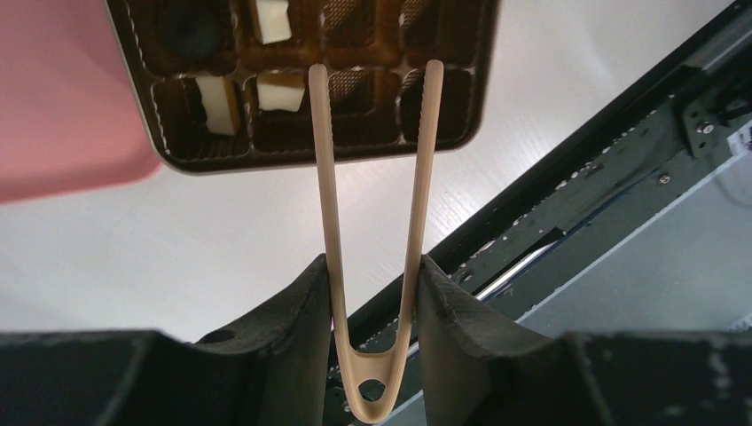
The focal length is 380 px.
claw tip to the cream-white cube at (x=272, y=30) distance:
13.1 centimeters
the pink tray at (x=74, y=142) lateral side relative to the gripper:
left
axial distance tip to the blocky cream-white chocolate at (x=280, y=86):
11.2 centimeters
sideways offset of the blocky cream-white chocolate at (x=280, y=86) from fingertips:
5.3 centimeters to the left
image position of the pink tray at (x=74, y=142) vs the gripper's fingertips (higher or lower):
higher
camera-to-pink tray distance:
22.9 centimeters
